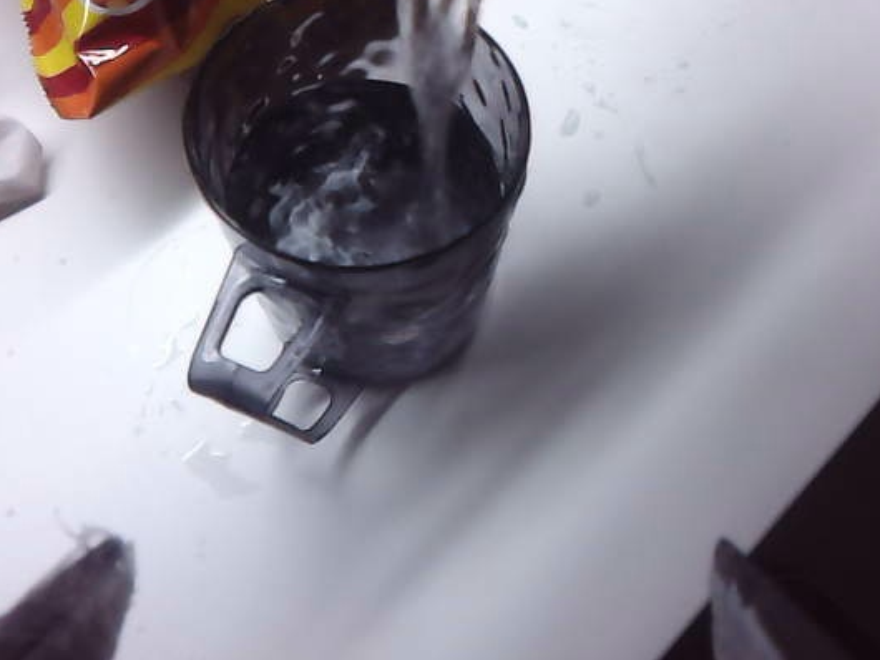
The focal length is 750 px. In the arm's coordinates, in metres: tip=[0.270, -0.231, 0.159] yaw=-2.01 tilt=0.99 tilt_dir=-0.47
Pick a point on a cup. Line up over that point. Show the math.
Cup: pixel (359, 327)
Spot straight below the gripper: (428, 621)
Error right in the image ≈ -0.018 m
Error up in the image ≈ 0.060 m
Image right, in the arm's axes = (cos(yaw), sin(yaw)) = (cos(-2.01), sin(-2.01)) = (-0.425, -0.905)
Image up, in the arm's axes = (-sin(yaw), cos(yaw)) = (0.905, -0.425)
Move = error right × image right + error up × image up = -0.018 × (-0.425, -0.905) + 0.060 × (0.905, -0.425) = (0.062, -0.009) m
Target = tip + move = (0.270, -0.231) + (0.062, -0.009) = (0.332, -0.240) m
Length of the move = √(0.062² + (-0.009)²) = 0.063 m
Lined up already (within 0.02 m)? 0.063 ≥ 0.02, so no
